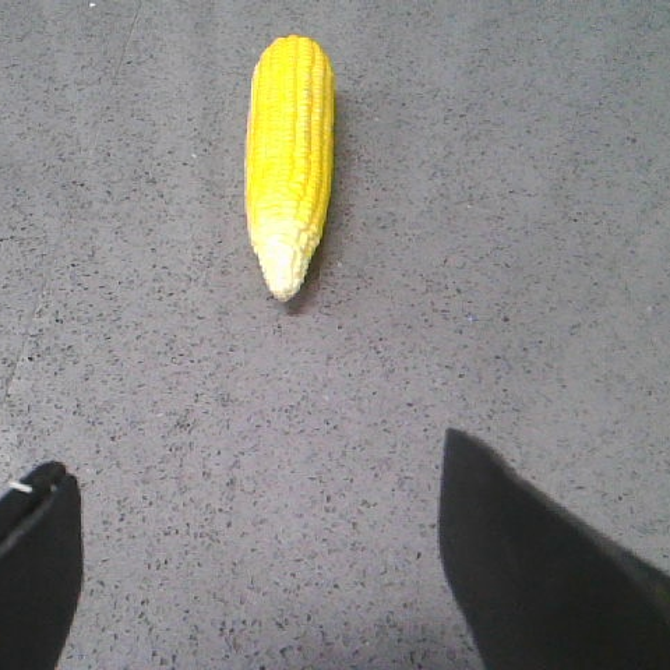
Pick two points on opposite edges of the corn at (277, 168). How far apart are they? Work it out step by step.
True span ≈ 4.5 cm
Opposite edges: (246, 168), (331, 168)
Span in the image = 331 - 246 = 85 px
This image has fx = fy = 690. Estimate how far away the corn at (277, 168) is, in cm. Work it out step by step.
Depth = focal length × true span / span in the image = 690 × 4.5 / 85 = 36.5 cm
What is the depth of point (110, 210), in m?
0.391
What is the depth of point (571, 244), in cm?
37.3
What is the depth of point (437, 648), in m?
0.254
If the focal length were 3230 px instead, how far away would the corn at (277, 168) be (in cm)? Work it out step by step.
Depth = focal length × true span / span in the image = 3230 × 4.5 / 85 = 171.0 cm
